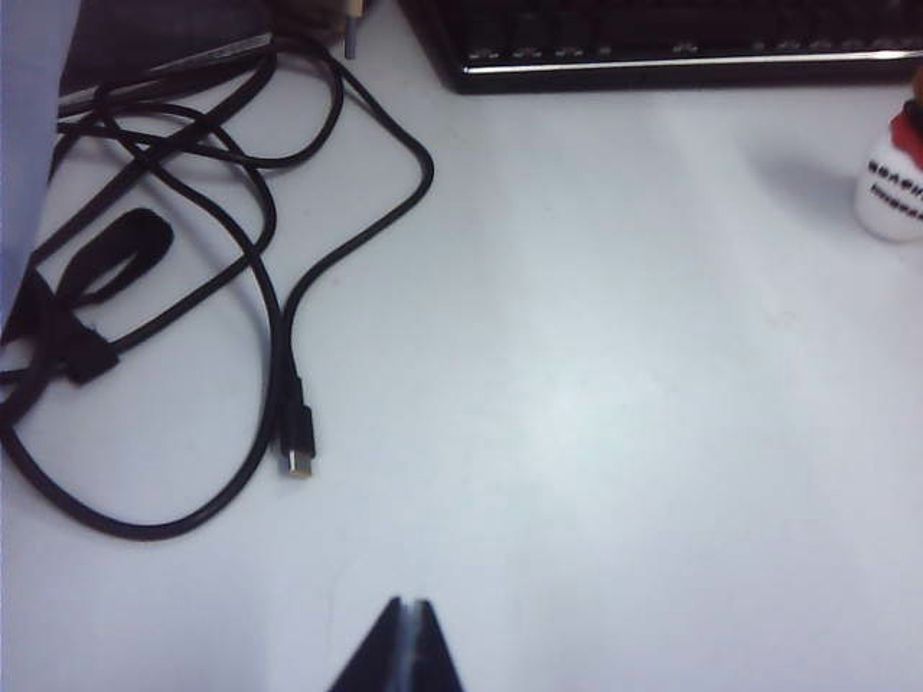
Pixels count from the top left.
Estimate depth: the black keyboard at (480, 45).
Close to 32.5 cm.
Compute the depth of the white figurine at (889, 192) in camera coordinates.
Close to 29.3 cm.
